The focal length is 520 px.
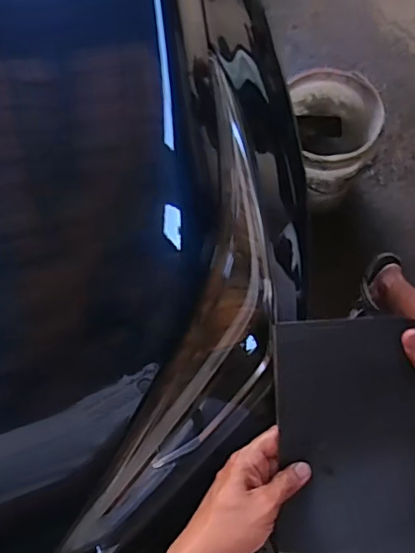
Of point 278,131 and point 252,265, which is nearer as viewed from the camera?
point 252,265

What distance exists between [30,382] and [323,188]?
0.932 meters

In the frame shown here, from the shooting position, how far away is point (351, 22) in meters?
2.001

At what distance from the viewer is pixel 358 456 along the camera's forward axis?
1.541 feet

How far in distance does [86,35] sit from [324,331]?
62.4 cm

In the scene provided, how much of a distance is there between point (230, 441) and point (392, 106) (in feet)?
4.978

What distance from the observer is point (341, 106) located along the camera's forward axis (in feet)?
5.148

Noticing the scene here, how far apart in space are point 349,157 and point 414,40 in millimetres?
810

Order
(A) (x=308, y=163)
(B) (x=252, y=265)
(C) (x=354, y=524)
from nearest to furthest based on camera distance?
(C) (x=354, y=524) → (B) (x=252, y=265) → (A) (x=308, y=163)

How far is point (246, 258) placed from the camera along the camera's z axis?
600 millimetres

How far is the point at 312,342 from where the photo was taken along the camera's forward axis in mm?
478

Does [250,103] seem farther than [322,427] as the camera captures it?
Yes

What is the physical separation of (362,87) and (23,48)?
0.997 m

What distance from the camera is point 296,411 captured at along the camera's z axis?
0.481m

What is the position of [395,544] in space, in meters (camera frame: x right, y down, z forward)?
(0.175, 0.249, 0.451)

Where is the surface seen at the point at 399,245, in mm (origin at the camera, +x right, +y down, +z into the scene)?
(613, -92, 1669)

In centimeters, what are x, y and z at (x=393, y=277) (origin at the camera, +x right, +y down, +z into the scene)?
(49.1, 0.7, 137.0)

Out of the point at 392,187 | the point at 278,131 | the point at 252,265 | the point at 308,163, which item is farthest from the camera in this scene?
the point at 392,187

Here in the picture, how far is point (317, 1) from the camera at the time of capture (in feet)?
6.472

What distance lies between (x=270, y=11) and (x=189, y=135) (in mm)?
1700

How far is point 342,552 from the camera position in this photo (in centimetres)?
45.4

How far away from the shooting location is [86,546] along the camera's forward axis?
0.550m

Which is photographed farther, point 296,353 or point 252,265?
point 252,265
